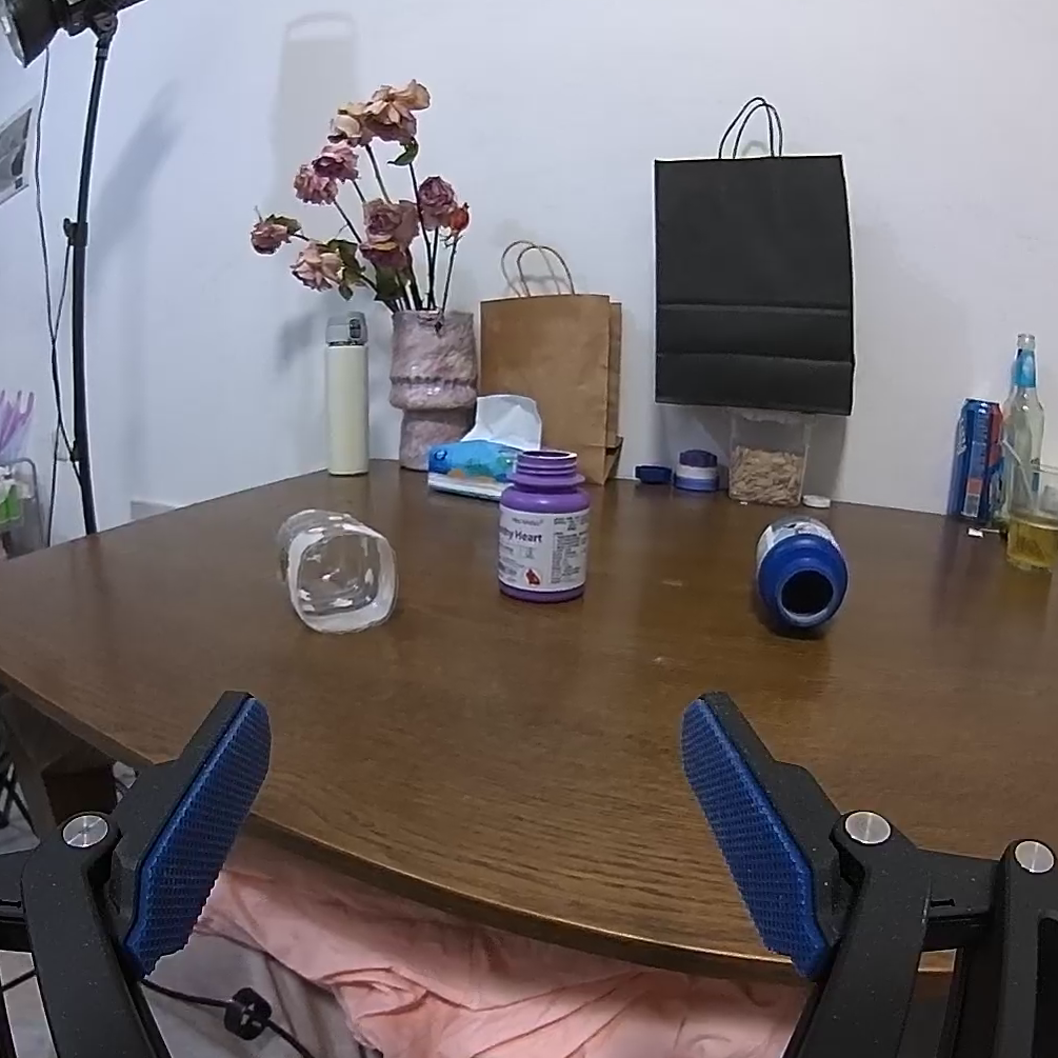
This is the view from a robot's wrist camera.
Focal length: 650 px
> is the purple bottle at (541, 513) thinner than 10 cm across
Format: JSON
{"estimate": true}
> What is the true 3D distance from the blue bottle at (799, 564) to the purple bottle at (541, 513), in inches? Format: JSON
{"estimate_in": 6.8}
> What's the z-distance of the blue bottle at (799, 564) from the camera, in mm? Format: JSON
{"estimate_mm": 369}
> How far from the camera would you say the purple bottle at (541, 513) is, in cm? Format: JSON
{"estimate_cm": 43.3}
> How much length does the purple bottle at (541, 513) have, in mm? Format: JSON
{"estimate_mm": 105}
